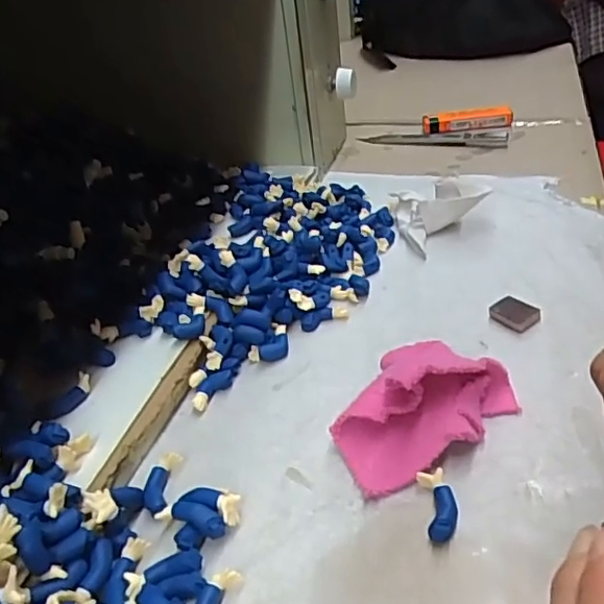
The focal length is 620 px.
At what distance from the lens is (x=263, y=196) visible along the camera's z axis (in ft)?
1.445

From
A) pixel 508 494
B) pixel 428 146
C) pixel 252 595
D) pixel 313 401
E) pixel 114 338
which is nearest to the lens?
pixel 252 595

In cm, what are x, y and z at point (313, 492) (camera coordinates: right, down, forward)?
(0.5, 8.2, 26.6)

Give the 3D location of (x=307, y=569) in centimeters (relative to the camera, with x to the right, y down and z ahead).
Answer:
(0.2, 10.2, 23.7)

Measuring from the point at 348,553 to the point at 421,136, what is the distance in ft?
1.405

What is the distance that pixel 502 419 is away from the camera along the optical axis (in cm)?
28.5

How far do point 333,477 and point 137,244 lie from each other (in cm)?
22.8

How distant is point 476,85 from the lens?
0.753m

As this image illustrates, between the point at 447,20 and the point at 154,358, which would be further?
the point at 447,20

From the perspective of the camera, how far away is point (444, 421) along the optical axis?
0.885ft

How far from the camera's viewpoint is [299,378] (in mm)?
326

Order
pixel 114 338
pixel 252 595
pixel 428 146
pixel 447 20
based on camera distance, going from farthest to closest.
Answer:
1. pixel 447 20
2. pixel 428 146
3. pixel 114 338
4. pixel 252 595

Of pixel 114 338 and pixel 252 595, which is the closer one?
pixel 252 595

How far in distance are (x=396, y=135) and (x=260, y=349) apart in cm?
33.0

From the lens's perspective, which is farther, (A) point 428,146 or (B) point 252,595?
(A) point 428,146

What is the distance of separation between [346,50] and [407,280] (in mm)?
591

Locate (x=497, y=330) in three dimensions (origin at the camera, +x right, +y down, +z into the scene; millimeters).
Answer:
(107, 15, 338)

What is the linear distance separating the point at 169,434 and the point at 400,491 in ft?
0.377

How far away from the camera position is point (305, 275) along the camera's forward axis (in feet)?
1.242

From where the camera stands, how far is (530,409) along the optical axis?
28.9cm

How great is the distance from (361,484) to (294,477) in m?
0.030

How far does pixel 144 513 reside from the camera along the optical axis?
26.3cm

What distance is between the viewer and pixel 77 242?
37.6 centimetres
